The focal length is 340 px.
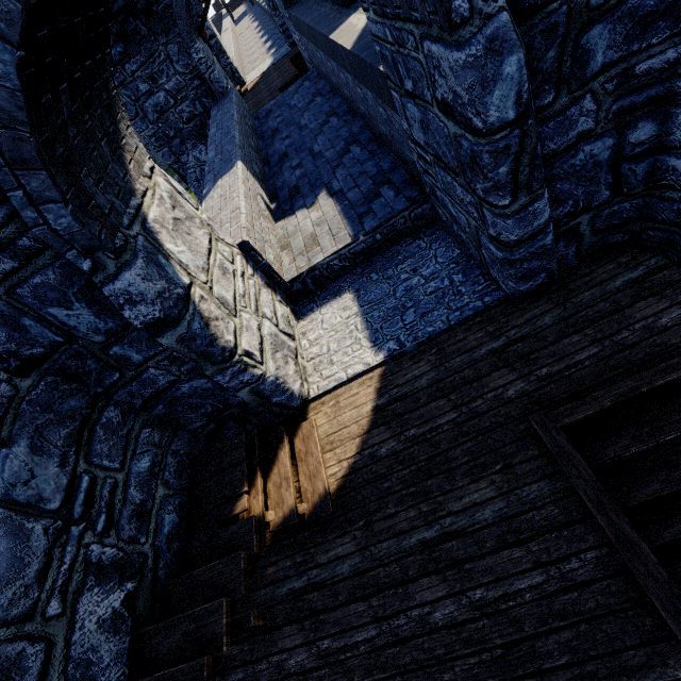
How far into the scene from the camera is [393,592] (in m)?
3.12

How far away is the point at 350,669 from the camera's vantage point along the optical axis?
297 centimetres

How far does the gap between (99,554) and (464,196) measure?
4830mm

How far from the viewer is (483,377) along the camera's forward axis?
148 inches

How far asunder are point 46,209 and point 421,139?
11.9 ft

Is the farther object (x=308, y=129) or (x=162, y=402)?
(x=308, y=129)

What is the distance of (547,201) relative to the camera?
304 cm

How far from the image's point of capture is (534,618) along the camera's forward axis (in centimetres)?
259

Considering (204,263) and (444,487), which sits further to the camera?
(204,263)

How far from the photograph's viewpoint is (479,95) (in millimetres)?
2287

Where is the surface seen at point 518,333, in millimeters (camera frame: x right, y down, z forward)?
(1997, -77, 3814)

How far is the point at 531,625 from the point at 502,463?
3.90 ft

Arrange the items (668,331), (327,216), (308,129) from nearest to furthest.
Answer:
(668,331) → (327,216) → (308,129)

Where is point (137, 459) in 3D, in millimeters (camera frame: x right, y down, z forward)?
(-2242, 1312, 3766)

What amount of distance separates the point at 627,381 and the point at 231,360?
3.73m

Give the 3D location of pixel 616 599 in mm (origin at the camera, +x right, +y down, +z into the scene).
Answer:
(1983, 1861, 2445)

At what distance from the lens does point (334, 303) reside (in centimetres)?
557

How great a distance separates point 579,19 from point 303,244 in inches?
177

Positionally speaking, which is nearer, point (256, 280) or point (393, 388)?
point (393, 388)

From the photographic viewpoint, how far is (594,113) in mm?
2766

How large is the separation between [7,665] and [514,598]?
11.8 ft

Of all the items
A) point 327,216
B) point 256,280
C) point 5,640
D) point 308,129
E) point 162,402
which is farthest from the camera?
point 308,129

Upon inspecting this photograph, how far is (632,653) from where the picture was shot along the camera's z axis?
7.50 feet
